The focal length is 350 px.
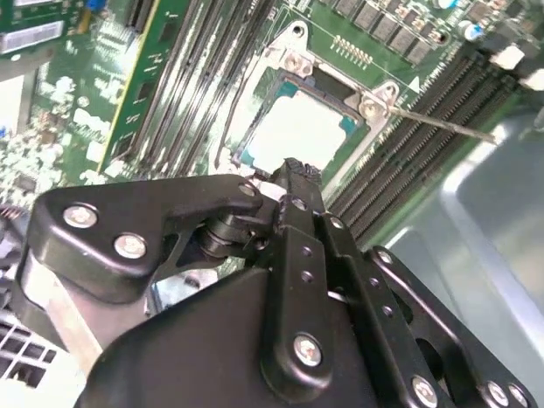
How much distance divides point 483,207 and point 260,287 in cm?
15.1

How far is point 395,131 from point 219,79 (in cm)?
10.0

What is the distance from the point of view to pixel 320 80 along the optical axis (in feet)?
0.57

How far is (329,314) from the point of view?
7.4 cm

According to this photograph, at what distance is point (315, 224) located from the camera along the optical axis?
0.418 ft

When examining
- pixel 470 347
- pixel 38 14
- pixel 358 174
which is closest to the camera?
pixel 470 347

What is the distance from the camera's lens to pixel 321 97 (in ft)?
0.58

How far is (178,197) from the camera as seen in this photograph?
0.09 meters

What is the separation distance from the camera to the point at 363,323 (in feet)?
0.27

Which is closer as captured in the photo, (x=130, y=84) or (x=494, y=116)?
(x=130, y=84)

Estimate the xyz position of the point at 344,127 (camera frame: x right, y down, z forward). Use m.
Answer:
(0.038, -0.041, 0.185)

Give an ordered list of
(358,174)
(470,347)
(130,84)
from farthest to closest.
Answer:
(358,174) → (130,84) → (470,347)

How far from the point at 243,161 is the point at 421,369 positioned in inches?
5.85

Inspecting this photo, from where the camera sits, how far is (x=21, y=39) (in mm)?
120

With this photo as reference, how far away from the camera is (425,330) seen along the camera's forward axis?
0.328 feet

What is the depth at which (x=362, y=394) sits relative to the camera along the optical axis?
6.8 cm

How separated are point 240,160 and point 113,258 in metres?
0.14

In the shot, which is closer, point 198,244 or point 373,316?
point 373,316

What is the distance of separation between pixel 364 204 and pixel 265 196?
0.367 feet

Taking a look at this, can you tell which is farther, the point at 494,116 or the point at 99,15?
the point at 494,116

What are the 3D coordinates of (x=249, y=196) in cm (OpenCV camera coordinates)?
(-0.7, -0.3, 11.1)

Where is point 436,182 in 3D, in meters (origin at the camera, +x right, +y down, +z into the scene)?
(0.100, -0.013, 0.210)

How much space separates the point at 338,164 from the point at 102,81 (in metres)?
0.14
